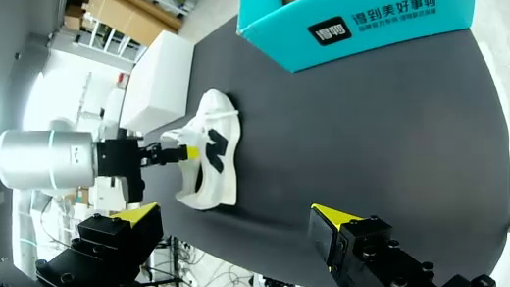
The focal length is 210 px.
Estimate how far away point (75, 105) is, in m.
3.53
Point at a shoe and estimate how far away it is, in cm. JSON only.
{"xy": [212, 131], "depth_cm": 45.4}
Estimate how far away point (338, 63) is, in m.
0.33
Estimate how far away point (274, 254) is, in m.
0.35
